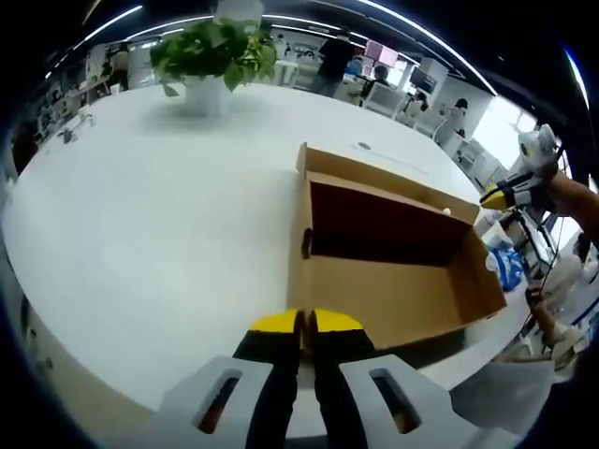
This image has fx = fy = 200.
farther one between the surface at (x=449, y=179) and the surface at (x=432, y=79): the surface at (x=432, y=79)
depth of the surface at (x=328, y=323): 8.9 cm
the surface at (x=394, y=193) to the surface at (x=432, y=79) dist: 389.8 cm
